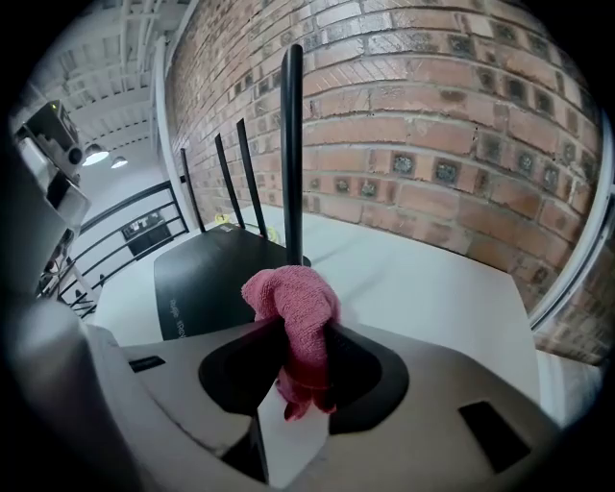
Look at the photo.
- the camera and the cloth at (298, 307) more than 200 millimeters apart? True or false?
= False
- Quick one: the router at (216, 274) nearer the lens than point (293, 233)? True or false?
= False
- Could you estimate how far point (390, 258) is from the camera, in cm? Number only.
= 23.8
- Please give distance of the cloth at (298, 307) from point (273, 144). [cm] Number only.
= 47.5
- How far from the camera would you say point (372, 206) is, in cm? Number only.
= 30.9
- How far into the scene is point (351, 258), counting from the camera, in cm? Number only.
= 24.8
